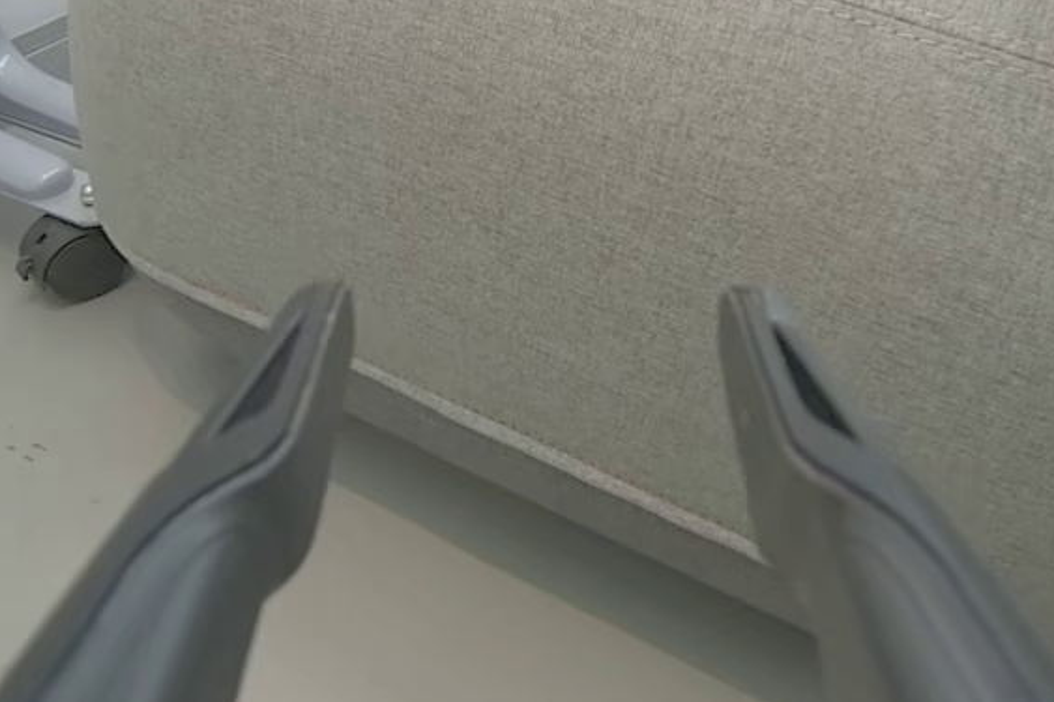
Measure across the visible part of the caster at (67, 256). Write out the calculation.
Real size ≈ 6.4 cm
Edges: (25, 235), (120, 283)
Size in the image = √((120 - 25)² + (283 - 235)²) = 106 px
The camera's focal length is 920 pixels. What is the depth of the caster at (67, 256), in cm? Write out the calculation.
Distance from the camera = focal length × real size / size in the image = 920 × 6.4 / 106 = 55.5 cm
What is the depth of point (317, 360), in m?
0.093
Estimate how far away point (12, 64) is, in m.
0.647
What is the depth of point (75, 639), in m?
0.064
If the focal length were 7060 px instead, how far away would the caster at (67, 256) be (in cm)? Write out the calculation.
Distance from the camera = focal length × real size / size in the image = 7060 × 6.4 / 106 = 426.3 cm
